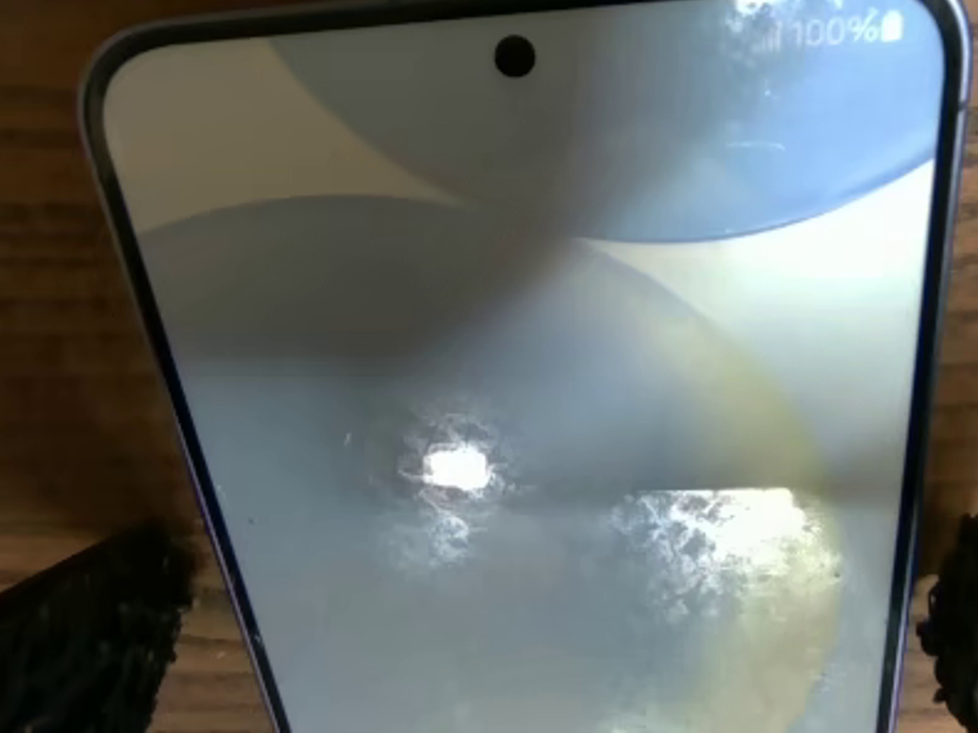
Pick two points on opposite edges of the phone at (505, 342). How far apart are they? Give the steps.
Actual size ≈ 7.5 cm
Opposite edges: (152, 342), (937, 342)
Size in the image = 937 - 152 = 785 px
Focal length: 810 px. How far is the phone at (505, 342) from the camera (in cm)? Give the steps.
Depth = focal length × actual size / size in the image = 810 × 7.5 / 785 = 7.7 cm
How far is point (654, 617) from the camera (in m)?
0.091
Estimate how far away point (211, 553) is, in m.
0.096
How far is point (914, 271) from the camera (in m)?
0.074
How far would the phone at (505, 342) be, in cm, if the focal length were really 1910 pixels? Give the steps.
Depth = focal length × actual size / size in the image = 1910 × 7.5 / 785 = 18.2 cm
